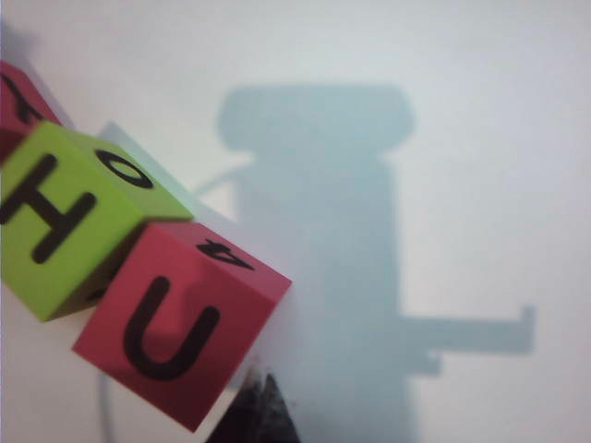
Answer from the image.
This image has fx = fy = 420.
* **camera depth of point (436, 298):** 185 mm.
* **point (254, 149) distance to camera:** 195 mm.
* **point (56, 304) depth value:** 147 mm.
* **point (507, 363) depth estimate:** 182 mm.
* **distance between point (478, 133) and point (254, 149):** 101 mm.
* **point (478, 133) camera distance:** 187 mm.
* **sensor-to-point (397, 91) distance:** 191 mm.
* **point (376, 170) depth (from camera):** 190 mm.
